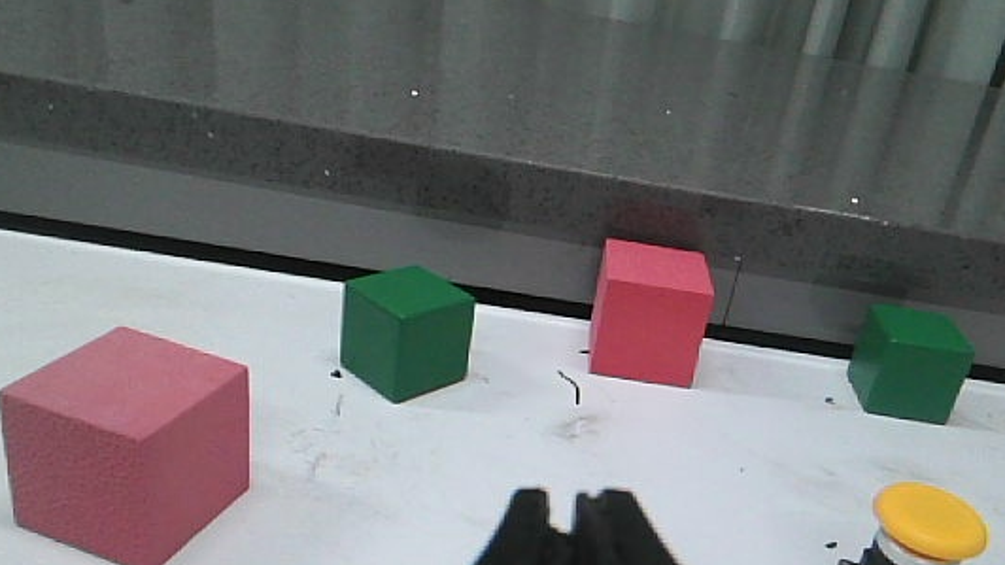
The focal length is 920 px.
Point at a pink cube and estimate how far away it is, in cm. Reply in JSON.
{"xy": [125, 435], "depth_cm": 31.1}
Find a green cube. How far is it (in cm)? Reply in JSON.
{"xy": [407, 322], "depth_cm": 44.4}
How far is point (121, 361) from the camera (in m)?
0.35
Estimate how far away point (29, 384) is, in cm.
32.6
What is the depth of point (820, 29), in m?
1.11
